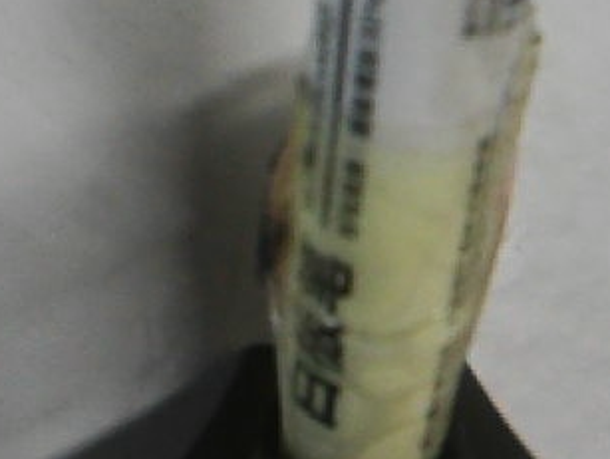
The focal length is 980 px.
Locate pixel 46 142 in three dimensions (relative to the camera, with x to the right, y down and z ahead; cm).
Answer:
(-2.6, -0.9, 10.1)

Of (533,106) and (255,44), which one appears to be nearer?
(255,44)

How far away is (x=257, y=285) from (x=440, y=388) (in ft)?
0.123

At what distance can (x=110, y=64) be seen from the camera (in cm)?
10.1

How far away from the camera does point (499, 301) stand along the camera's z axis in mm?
141

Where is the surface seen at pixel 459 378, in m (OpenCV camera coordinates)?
(0.016, 0.015, 0.103)

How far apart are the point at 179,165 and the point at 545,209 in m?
0.056

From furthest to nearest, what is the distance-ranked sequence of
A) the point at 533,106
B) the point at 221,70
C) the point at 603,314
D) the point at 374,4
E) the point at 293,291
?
the point at 603,314 > the point at 533,106 > the point at 221,70 > the point at 293,291 > the point at 374,4

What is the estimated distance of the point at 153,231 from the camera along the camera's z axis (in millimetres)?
111

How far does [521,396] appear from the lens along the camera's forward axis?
0.495ft

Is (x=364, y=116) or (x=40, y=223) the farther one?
(x=40, y=223)

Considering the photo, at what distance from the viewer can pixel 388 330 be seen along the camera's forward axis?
80mm

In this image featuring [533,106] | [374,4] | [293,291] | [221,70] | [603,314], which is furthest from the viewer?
[603,314]

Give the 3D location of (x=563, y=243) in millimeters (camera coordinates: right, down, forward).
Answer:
(38, 2, 142)

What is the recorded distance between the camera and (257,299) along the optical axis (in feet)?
0.398

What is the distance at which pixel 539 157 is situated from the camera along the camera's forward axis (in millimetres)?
133

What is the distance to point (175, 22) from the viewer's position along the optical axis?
0.335 feet

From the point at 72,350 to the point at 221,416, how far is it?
26mm

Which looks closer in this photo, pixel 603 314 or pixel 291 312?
pixel 291 312

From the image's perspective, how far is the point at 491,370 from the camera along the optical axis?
0.477 feet

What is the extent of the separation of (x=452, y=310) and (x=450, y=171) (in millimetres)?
16

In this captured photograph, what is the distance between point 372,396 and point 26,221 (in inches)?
1.68
